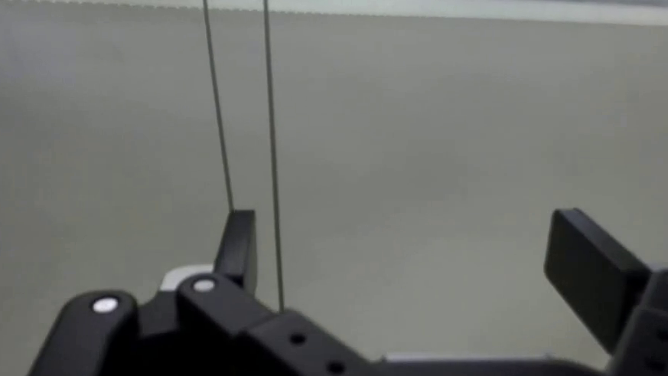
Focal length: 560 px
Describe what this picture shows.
A black two-fingered gripper is open in front of a plain grey surface, with two thin dark lines like cords running down the left half.
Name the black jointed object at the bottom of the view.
A robot-style gripper
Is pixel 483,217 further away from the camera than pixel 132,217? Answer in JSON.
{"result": true}
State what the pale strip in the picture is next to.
The pale strip is next to the top edge of the plain grey surface.
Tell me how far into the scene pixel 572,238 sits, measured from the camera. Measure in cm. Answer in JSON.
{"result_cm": 15.2}
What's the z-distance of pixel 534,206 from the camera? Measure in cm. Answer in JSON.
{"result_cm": 32.0}
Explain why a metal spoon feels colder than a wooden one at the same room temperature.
Metal conducts heat away from your hand faster than wood does.
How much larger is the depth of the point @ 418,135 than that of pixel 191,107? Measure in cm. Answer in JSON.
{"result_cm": 5.9}
